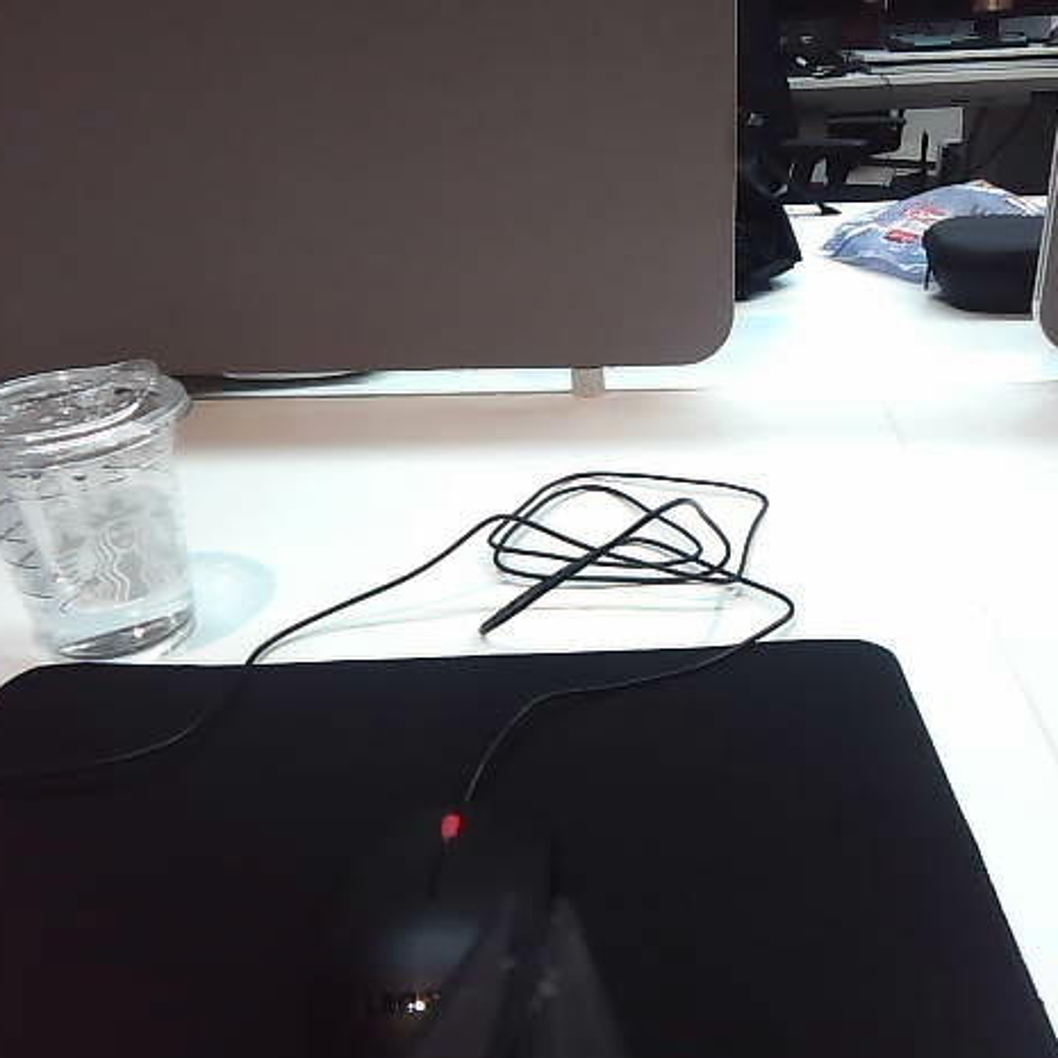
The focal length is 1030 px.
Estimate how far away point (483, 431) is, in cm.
69.4
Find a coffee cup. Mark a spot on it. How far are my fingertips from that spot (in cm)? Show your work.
Where the fingertips would meet: at (539, 945), depth ≈ 9.6 cm
Coffee cup: at (80, 513), depth ≈ 40.6 cm
Ahead = object depth − fingertip depth = 40.6 − 9.6 = 31.0 cm
Right of the fingertips ≈ -20.8 cm
Down from the fingertips ≈ -4.9 cm
Total distance = √(ahead² + right² + down²) = √(31.0² + (-20.8)² + (-4.9)²) = 37.7 cm
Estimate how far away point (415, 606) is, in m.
0.485
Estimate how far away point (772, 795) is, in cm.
35.0
